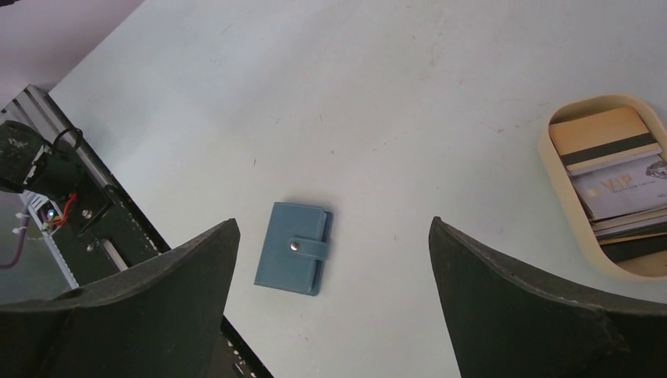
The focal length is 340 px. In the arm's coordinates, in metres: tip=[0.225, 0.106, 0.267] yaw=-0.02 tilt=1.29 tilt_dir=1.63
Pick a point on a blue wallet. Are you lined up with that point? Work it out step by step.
Blue wallet: pixel (295, 251)
Going straight down, the gripper lands at: (390, 289)
Error right in the picture: about -0.106 m
Error up in the picture: about 0.042 m
Picture right, in the arm's axes = (cos(yaw), sin(yaw)) = (cos(-0.02), sin(-0.02)) = (1.000, -0.020)
Picture up, in the arm's axes = (-sin(yaw), cos(yaw)) = (0.020, 1.000)
Move = error right * picture right + error up * picture up = -0.106 * (1.000, -0.020) + 0.042 * (0.020, 1.000) = (-0.105, 0.044) m
Target = tip + move = (0.225, 0.106) + (-0.105, 0.044) = (0.120, 0.150) m
Distance to move = sqrt((-0.105)^2 + 0.044^2) = 0.114 m
Lined up (within 0.02 m)? 0.114 >= 0.02, so no
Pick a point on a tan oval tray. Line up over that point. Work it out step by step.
Tan oval tray: pixel (645, 268)
Going straight down, the gripper lands at: (390, 289)
Error right in the picture: about 0.245 m
Error up in the picture: about 0.012 m
Picture right, in the arm's axes = (cos(yaw), sin(yaw)) = (cos(-0.02), sin(-0.02)) = (1.000, -0.020)
Picture up, in the arm's axes = (-sin(yaw), cos(yaw)) = (0.020, 1.000)
Move = error right * picture right + error up * picture up = 0.245 * (1.000, -0.020) + 0.012 * (0.020, 1.000) = (0.245, 0.007) m
Target = tip + move = (0.225, 0.106) + (0.245, 0.007) = (0.470, 0.113) m
Distance to move = sqrt(0.245^2 + 0.007^2) = 0.245 m
Lined up to begin with (within 0.02 m)? 0.245 >= 0.02, so no
